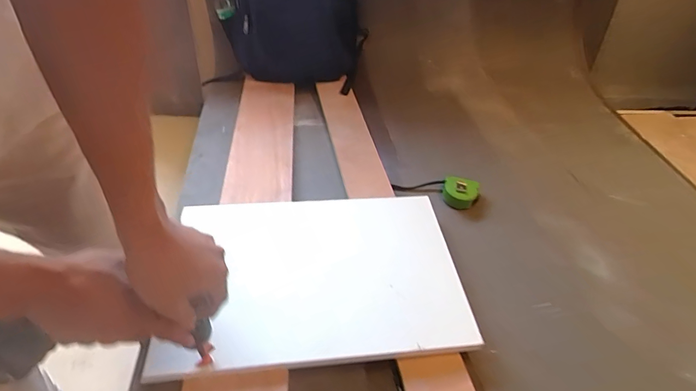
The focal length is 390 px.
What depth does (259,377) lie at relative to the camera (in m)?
0.56

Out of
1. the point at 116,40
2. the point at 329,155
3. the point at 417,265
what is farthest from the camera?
the point at 329,155

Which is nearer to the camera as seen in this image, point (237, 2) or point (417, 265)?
point (417, 265)

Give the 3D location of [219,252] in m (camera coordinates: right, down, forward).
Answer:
(-0.139, 0.061, 0.419)

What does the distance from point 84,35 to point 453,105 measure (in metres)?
1.12

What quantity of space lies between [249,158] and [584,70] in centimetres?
121.5

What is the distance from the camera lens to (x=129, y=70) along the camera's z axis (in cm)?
30.1

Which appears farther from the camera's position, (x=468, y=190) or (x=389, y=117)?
(x=389, y=117)

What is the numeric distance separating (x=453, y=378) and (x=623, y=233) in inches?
30.57

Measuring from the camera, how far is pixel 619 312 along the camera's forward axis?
2.400 ft

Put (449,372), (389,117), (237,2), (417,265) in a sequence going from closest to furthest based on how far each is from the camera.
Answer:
(449,372)
(417,265)
(237,2)
(389,117)

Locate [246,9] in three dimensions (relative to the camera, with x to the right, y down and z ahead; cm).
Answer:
(-29.1, -53.6, 111.6)

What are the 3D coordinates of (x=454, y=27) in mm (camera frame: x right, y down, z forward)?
(381, -599, 1383)

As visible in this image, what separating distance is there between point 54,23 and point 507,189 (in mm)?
1044

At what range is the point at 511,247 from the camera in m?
0.98

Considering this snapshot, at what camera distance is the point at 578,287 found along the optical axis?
797mm

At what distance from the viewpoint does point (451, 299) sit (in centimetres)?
64.6

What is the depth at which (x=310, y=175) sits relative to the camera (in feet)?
3.09

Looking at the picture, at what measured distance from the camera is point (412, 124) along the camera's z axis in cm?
133.6

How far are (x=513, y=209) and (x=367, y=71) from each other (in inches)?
26.39

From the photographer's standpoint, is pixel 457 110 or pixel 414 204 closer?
pixel 414 204

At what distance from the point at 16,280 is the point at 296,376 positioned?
402 millimetres

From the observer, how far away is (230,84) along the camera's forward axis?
3.939ft
